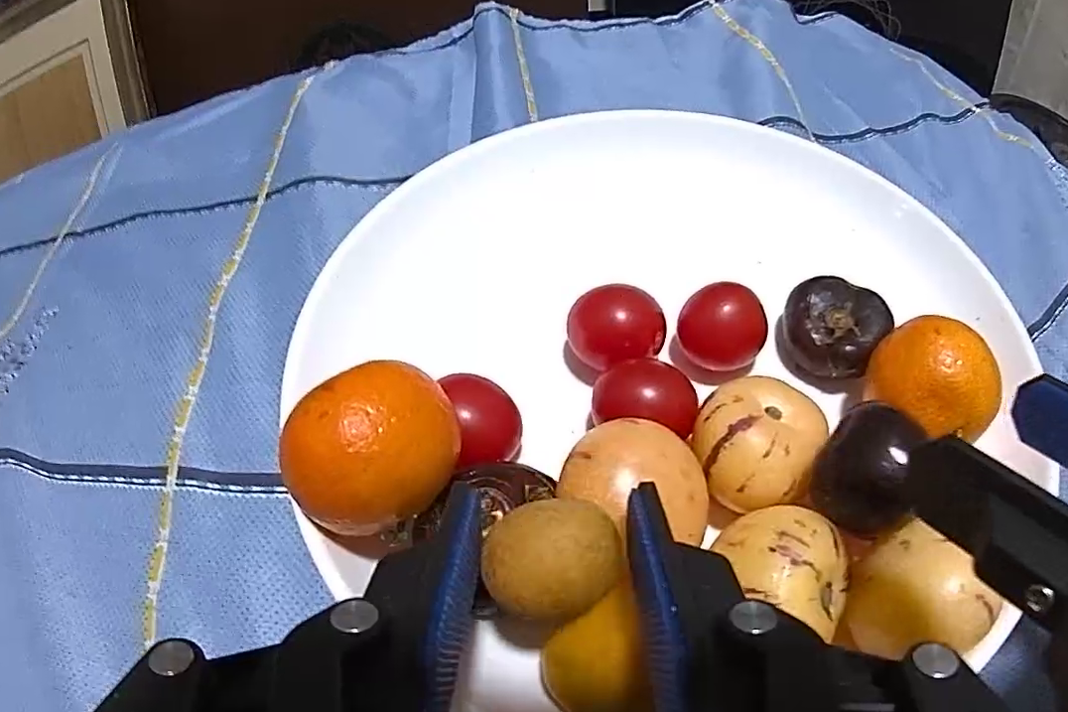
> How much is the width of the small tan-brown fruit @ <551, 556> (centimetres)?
3.0 cm
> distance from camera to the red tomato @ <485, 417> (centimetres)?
Maybe 17.0 cm.
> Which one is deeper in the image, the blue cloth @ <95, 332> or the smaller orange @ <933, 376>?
Probably the blue cloth.
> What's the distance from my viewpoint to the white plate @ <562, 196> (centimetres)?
It's 25.2 cm away.
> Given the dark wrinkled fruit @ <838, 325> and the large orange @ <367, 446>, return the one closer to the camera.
Pretty sure it's the large orange.
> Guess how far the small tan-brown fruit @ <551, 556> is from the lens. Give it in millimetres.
About 113 mm.
